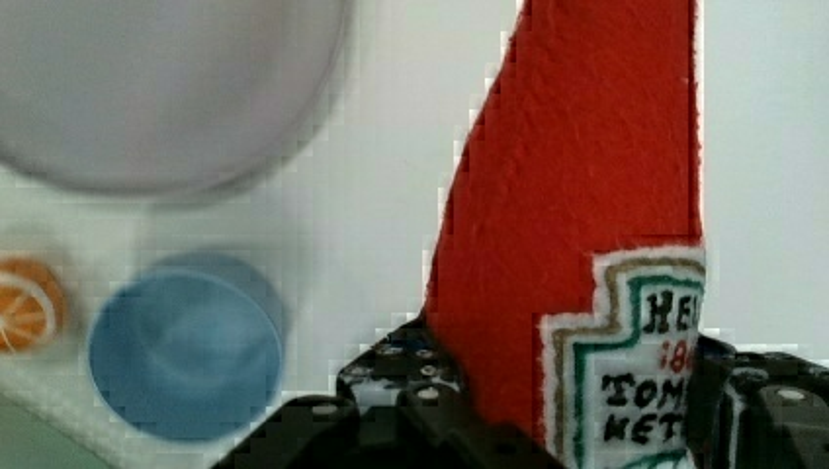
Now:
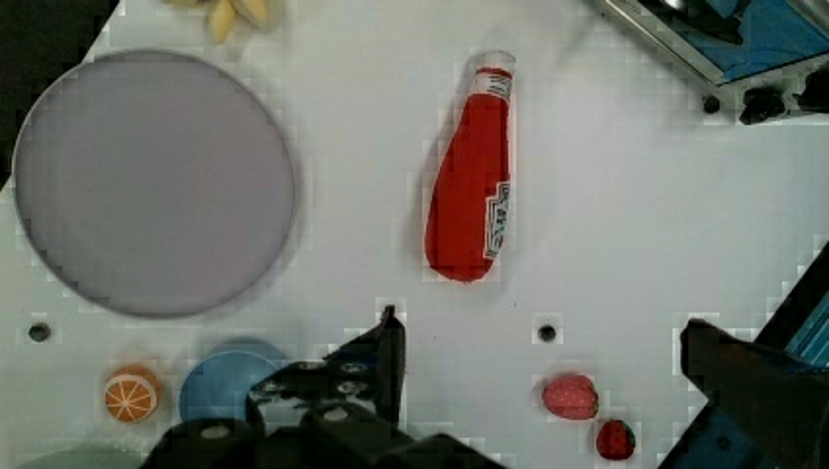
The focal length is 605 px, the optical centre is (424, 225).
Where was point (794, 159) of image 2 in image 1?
out of view
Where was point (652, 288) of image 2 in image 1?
out of view
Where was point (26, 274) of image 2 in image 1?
out of view
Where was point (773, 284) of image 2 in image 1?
out of view
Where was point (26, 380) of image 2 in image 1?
out of view
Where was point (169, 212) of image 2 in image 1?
out of view
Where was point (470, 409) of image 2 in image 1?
out of view
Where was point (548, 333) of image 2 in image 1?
out of view
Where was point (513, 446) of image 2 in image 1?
out of view
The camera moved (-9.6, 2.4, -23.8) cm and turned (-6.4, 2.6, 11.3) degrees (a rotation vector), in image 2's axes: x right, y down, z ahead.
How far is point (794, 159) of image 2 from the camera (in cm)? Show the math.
Same point in image 1: out of view, so can't triangulate
Depth ≈ 51.2 cm
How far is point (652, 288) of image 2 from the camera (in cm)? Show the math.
Same point in image 1: out of view, so can't triangulate
Depth ≈ 51.7 cm
